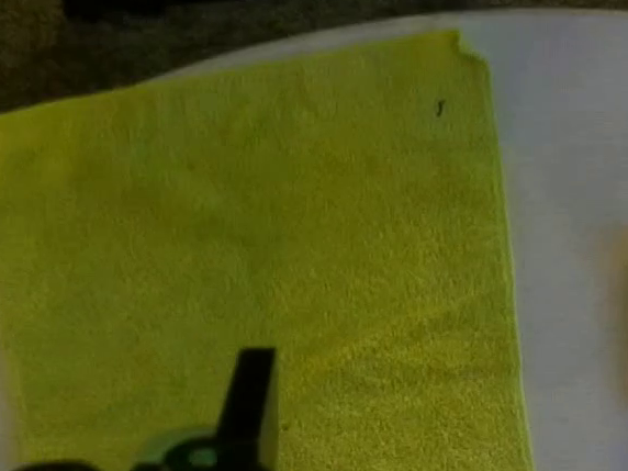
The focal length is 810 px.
Q: What is the distance between pixel (606, 246) and pixel (520, 155), measured point to point? (in cm) Just the number.
A: 8
Q: how far away is pixel (606, 246) from the camera in this shot
(in cm) Just the number.
A: 49
Q: How far are pixel (408, 346) and pixel (301, 217) from each other? (in cm) Just the number.
A: 10
